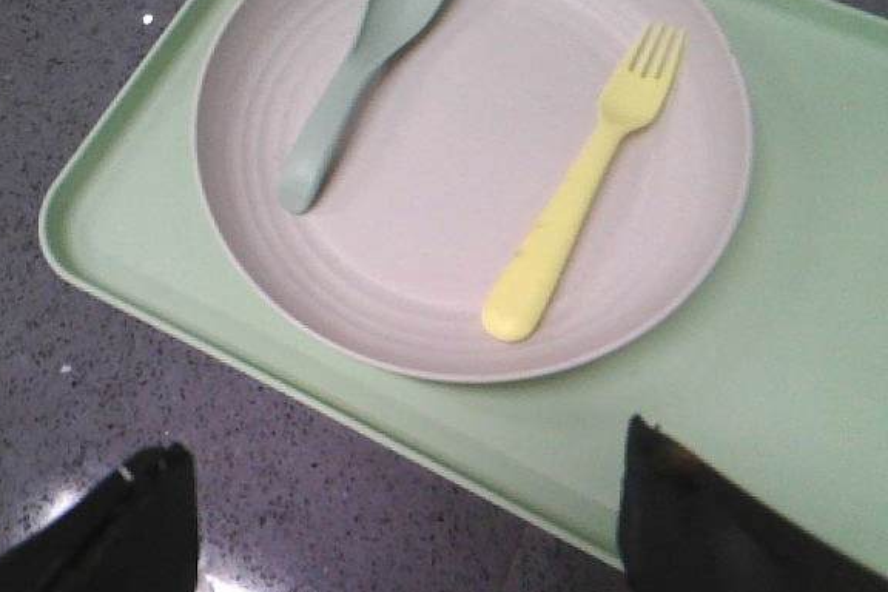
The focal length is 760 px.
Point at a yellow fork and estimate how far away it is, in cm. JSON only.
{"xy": [580, 199], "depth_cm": 31.4}
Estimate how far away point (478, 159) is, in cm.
33.4
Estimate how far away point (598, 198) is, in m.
0.325
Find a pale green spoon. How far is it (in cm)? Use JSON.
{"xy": [363, 67], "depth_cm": 35.0}
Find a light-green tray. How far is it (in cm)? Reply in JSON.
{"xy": [794, 353], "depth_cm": 29.7}
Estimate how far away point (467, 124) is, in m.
0.341
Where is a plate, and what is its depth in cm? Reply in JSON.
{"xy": [441, 199], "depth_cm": 32.8}
